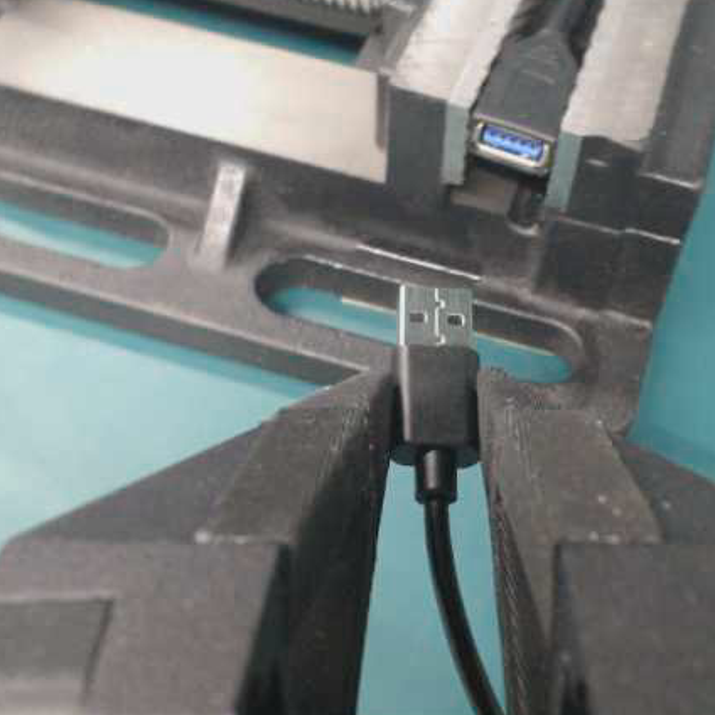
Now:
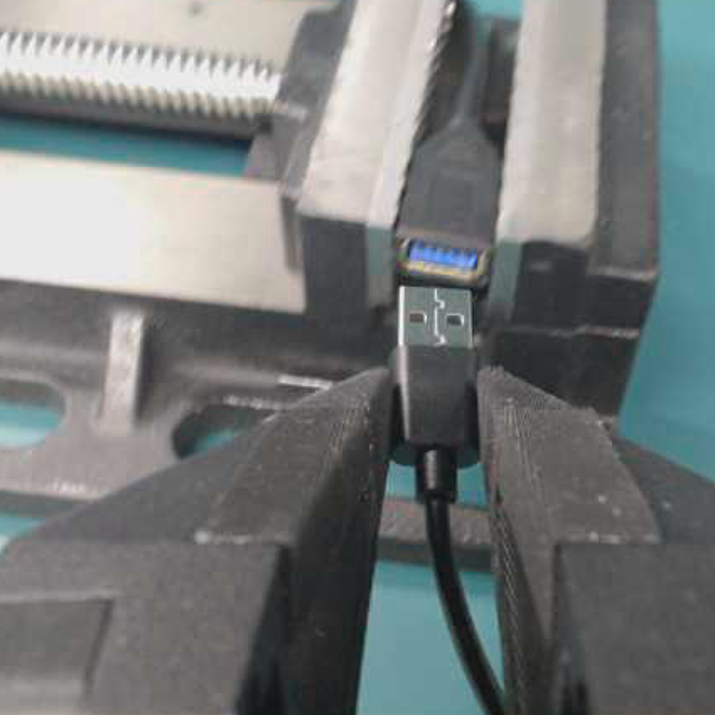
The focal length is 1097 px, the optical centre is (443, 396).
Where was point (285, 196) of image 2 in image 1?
[381, 74]
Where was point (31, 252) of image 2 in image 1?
[158, 100]
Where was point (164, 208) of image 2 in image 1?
[278, 79]
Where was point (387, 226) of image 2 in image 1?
[465, 108]
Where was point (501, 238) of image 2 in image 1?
[565, 131]
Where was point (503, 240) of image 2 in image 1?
[566, 133]
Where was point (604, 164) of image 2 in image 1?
[673, 86]
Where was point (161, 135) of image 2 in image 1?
[286, 26]
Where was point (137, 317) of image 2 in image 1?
[240, 169]
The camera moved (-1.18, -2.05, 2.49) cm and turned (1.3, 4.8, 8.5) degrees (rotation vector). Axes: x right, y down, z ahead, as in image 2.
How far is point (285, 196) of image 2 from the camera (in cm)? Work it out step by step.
Same point in image 1: (381, 74)
Lens distortion: small
With the camera's turn undone = (381, 74) rotated by (-1.3, -4.8, -8.5) degrees = (244, 117)
Disparity in y = 117 - 196 = -79 px
Pixels from centre = 117 - 396 = -279 px
Depth = (focal length · move down - pixels from centre · move ahead) / disparity = (1097 · (-2.05) - (-279) · 2.49) / (-79) = (-2248.85 - (-694.71)) / (-79) = -1554.14 / (-79) = 19.7 cm
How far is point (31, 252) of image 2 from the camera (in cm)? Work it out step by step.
Same point in image 1: (158, 100)
Lens distortion: small
With the camera's turn undone = (158, 100) rotated by (-1.3, -4.8, -8.5) degrees = (19, 172)
Disparity in y = 172 - 252 = -80 px
Pixels from centre = 172 - 396 = -224 px
Depth = (focal length · move down - pixels from centre · move ahead) / disparity = (1097 · (-2.05) - (-224) · 2.49) / (-80) = (-2248.85 - (-557.76)) / (-80) = -1691.09 / (-80) = 21.1 cm
